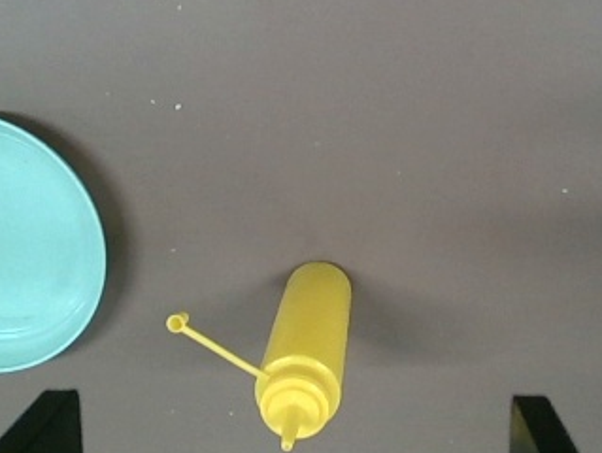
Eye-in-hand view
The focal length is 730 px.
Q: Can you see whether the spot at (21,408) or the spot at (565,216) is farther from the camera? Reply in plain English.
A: It's the spot at (21,408).
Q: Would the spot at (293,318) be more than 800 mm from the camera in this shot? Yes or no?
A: No
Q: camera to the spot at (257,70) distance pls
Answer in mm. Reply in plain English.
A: I'd estimate 495 mm.
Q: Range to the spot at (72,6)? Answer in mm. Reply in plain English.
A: Depth: 497 mm.
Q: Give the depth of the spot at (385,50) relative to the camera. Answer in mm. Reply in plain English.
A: The camera is 479 mm from the spot at (385,50).
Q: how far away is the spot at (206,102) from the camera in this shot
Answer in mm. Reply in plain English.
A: The camera is 507 mm from the spot at (206,102).
